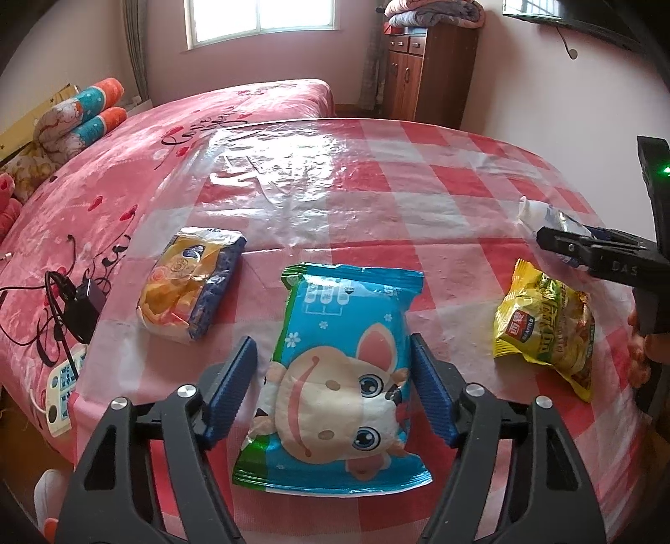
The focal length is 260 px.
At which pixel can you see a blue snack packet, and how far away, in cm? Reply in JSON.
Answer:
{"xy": [335, 377], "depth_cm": 8.9}

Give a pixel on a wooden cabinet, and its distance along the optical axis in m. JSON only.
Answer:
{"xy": [427, 71], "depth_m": 0.988}

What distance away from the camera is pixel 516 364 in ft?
0.38

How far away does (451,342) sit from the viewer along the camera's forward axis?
12.5 cm

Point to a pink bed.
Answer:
(105, 176)

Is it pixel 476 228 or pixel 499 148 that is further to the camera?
pixel 499 148

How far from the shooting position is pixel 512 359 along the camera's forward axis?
0.382 feet

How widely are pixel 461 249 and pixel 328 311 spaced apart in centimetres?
11.8

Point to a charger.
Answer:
[80,306]

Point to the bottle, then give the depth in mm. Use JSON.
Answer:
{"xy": [540, 214], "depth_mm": 166}

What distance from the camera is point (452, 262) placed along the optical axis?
0.524 ft

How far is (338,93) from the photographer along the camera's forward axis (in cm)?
197.9

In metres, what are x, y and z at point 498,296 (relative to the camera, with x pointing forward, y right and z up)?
(0.143, 0.111, -0.015)

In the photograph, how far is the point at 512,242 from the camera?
0.17 m

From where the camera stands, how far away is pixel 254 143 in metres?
0.26

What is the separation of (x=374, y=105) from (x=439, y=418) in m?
2.52

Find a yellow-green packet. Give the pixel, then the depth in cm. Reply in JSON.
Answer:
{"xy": [545, 331], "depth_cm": 10.6}

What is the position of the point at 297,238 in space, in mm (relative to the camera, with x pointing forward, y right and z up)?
(168, -22, 23)

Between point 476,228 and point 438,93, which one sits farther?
point 438,93

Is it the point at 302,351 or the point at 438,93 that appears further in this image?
the point at 438,93

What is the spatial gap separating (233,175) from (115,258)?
0.26m

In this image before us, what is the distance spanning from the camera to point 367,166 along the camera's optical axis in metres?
0.23

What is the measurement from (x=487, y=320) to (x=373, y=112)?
2447 millimetres
